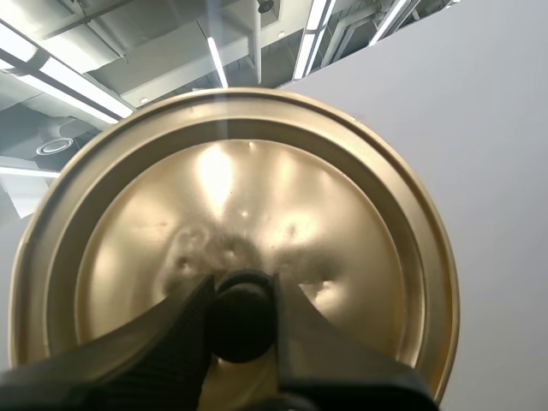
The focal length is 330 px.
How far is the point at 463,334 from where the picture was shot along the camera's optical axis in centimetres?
42.5

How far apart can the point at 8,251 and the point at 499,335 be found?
659 mm

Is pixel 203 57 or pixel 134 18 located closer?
pixel 134 18

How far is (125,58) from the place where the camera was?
97.83 inches

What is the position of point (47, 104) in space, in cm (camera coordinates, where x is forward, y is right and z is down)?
(221.3, -156.3, -66.8)

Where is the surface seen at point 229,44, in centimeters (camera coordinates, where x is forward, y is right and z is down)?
(286.0, -43.3, -137.7)

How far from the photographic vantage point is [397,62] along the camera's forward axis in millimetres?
451

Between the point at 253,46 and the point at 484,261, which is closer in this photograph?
the point at 484,261

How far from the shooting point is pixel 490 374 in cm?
42.8

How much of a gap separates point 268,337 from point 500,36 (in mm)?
531

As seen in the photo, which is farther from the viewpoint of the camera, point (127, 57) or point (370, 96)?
point (127, 57)

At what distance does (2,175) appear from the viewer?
225.7 cm

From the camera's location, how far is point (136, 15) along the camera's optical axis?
6.917 ft

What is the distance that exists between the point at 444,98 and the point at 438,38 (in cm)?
8.6

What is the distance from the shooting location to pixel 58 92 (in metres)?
1.59

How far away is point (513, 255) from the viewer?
42.6 cm

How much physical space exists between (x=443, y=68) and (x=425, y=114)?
70 millimetres

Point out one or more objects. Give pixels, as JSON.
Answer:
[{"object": "gold lid", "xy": [232, 222]}]
